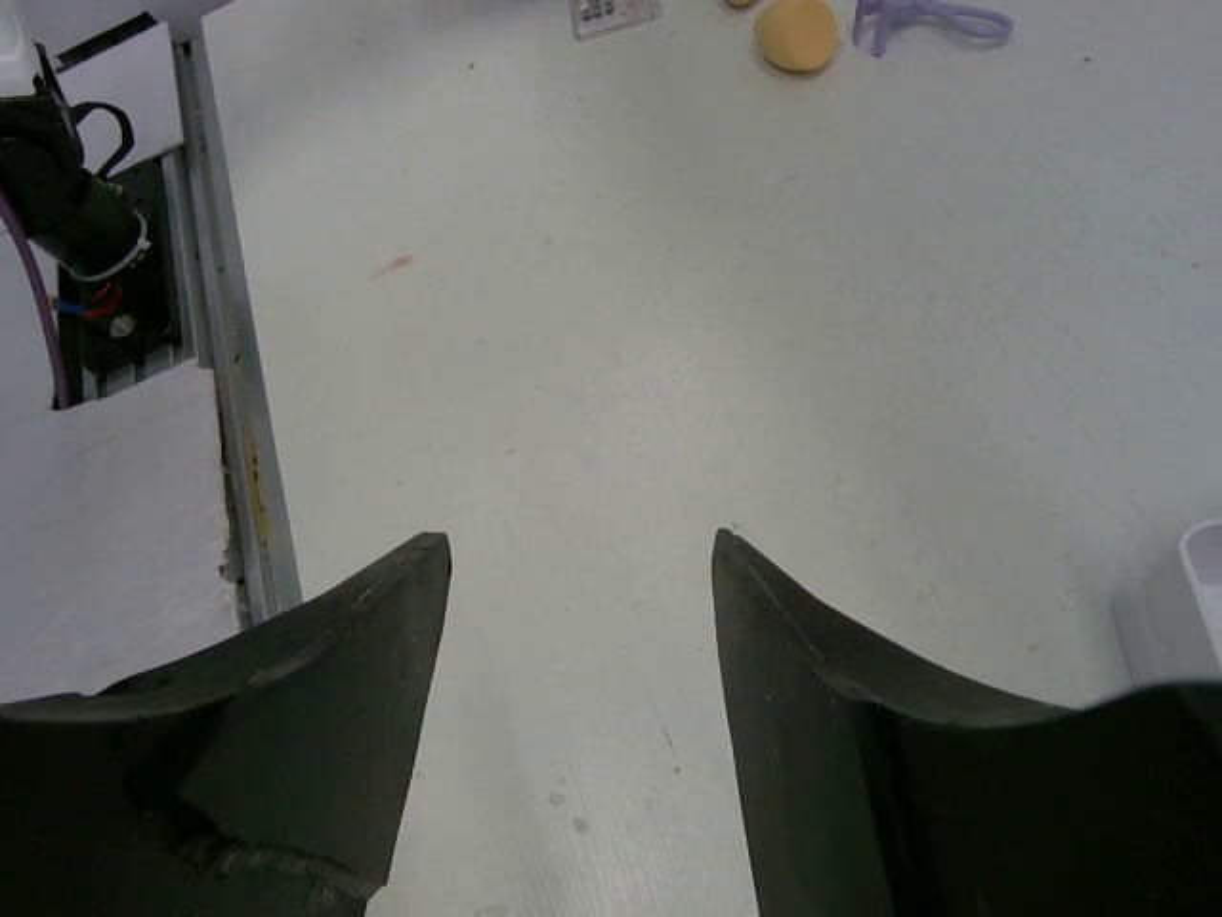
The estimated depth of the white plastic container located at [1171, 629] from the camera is 26 cm.
